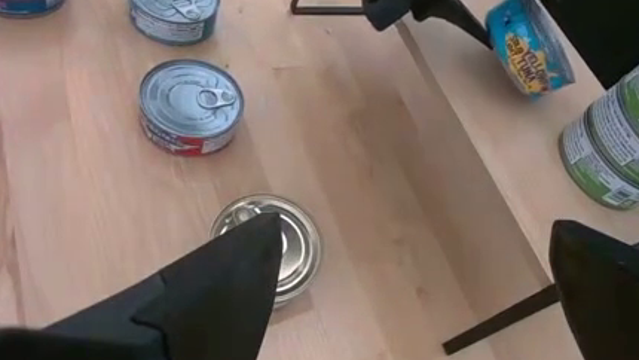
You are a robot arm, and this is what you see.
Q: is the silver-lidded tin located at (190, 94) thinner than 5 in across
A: yes
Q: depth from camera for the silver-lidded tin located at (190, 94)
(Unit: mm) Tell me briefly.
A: The distance from the camera to the silver-lidded tin located at (190, 94) is 418 mm.
